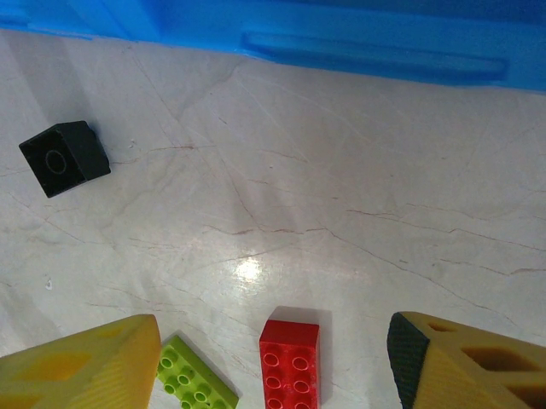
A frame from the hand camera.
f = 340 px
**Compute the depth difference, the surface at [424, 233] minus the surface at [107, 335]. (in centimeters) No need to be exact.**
About 9 cm.

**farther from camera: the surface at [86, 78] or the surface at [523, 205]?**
The surface at [86, 78].

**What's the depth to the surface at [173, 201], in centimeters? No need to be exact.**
About 19 cm.

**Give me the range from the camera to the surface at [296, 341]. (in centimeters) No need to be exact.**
About 18 cm.

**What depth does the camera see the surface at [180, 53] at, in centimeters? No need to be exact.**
About 16 cm.

